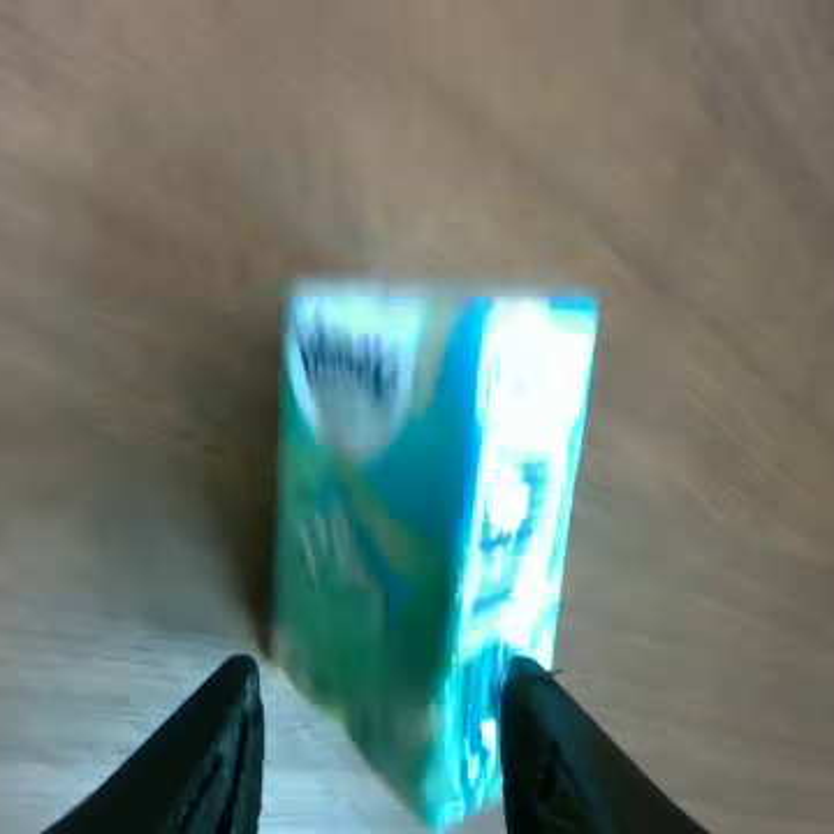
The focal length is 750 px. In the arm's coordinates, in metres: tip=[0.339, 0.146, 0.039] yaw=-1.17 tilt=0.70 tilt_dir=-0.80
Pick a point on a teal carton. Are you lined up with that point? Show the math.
Teal carton: pixel (436, 533)
Going straight down, the gripper lands at: (380, 690)
Gap right in the image ≈ 0.006 m
Gap up in the image ≈ 0.021 m
Image right, in the arm's axes = (cos(yaw), sin(yaw)) = (cos(-1.17), sin(-1.17)) = (0.390, -0.921)
Image up, in the arm's axes = (-sin(yaw), cos(yaw)) = (0.921, 0.390)
Move = gap right × image right + gap up × image up = 0.006 × (0.390, -0.921) + 0.021 × (0.921, 0.390) = (0.022, 0.003) m
Target = tip + move = (0.339, 0.146) + (0.022, 0.003) = (0.361, 0.149) m
Distance to move = √(0.022² + 0.003²) = 0.022 m
Lined up (within 0.02 m)? 0.022 ≥ 0.02, so no
